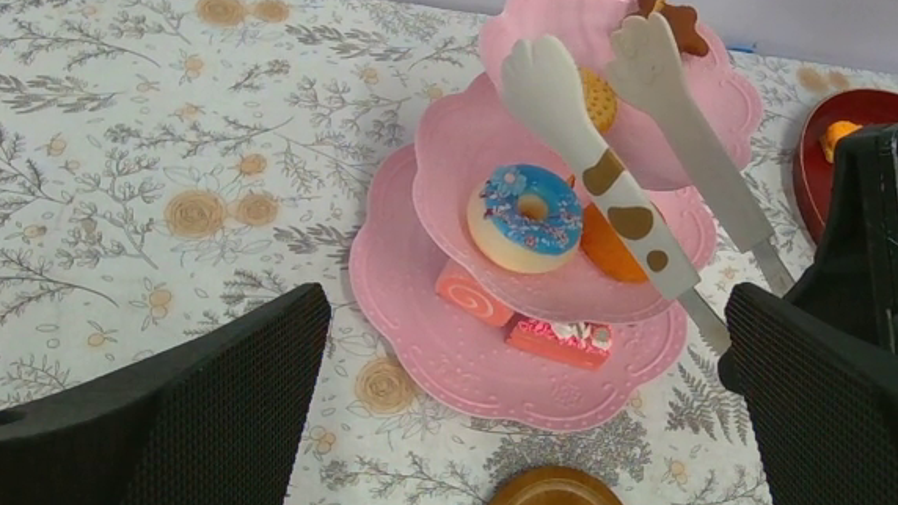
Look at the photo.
Q1. If a tool sits on the right side of the orange pastry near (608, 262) in the camera's view and pushes it sideways, will the orange pastry move away from the gripper?
A1. no

Q2. If a right-to-left scan line sweeps across the photo, does it pass the gripper before or after the orange pastry?
A2. after

